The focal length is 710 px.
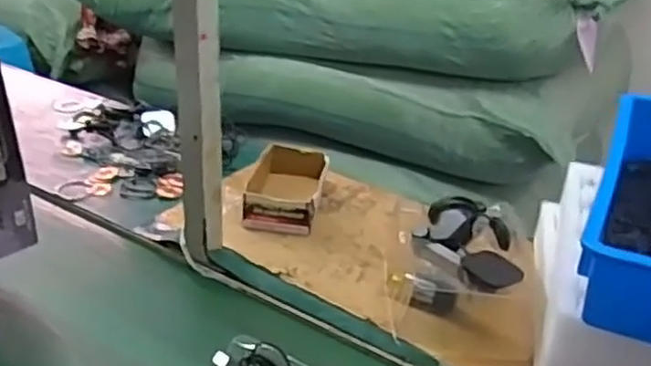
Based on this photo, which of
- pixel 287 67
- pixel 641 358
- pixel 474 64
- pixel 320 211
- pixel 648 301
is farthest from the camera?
pixel 287 67

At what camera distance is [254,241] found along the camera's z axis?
0.993 meters

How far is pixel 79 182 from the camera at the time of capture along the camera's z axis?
1.128 metres

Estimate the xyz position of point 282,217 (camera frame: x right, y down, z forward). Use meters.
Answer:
(-0.062, 0.049, 1.004)

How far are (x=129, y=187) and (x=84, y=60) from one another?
58.82 inches

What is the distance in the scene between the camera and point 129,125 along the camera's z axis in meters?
1.299

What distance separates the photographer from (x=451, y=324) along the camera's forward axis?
0.878 m

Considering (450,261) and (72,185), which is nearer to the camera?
(450,261)

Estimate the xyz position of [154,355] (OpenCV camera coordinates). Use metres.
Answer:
(-0.210, 0.211, 0.854)

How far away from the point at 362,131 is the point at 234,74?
0.403 meters

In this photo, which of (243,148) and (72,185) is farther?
(243,148)

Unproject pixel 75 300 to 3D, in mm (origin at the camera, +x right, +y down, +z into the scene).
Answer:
(-322, 151, 890)

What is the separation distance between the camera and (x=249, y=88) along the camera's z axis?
199.9cm

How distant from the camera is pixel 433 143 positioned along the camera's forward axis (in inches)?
74.11

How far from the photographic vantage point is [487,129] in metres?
1.785

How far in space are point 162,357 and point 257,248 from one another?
0.666ft

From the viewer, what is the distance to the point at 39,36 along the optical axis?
8.199 ft

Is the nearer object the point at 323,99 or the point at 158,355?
the point at 158,355

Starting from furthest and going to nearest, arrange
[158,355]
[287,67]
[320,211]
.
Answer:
[287,67]
[320,211]
[158,355]

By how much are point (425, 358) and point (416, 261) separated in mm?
149

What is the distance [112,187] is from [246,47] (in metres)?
0.936

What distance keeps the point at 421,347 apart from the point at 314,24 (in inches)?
48.14

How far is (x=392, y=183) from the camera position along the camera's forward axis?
77.68 inches
